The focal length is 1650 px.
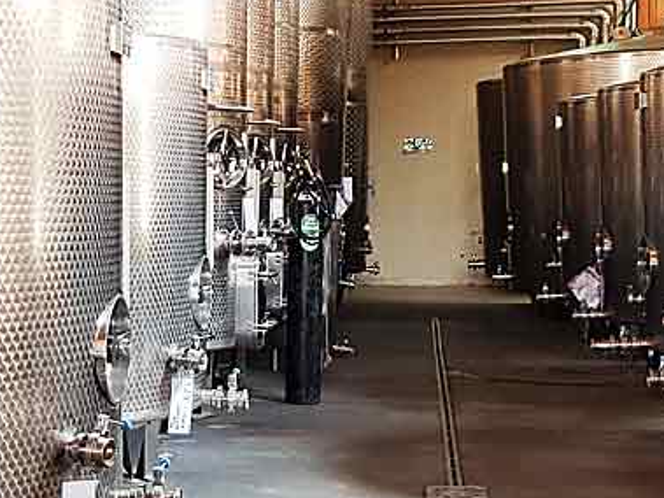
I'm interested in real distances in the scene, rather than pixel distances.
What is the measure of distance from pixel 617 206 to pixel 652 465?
287cm

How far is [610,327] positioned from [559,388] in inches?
32.6

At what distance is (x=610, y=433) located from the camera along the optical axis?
754 cm

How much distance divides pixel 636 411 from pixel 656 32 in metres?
4.59

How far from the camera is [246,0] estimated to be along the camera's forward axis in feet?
23.1

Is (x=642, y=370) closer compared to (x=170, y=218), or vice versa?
(x=170, y=218)

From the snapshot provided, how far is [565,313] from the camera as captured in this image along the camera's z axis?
12197mm

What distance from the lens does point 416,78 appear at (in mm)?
19016

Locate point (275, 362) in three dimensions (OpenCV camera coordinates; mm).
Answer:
(-324, 652, 9486)

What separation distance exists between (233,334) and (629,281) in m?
2.89

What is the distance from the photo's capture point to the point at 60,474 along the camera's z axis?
3.44m

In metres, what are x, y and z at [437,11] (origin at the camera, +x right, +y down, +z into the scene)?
(1.08, -2.46, 17.30)

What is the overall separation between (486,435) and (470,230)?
38.0 feet

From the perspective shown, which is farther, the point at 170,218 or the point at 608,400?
the point at 608,400

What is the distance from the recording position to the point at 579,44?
18.8m

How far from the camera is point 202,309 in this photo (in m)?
6.13

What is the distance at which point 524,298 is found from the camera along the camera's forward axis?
16125 millimetres

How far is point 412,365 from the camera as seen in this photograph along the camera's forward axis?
10.3 meters

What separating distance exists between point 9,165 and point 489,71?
1603 cm

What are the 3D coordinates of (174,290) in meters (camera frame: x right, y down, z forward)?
(-0.56, 0.15, 5.80)
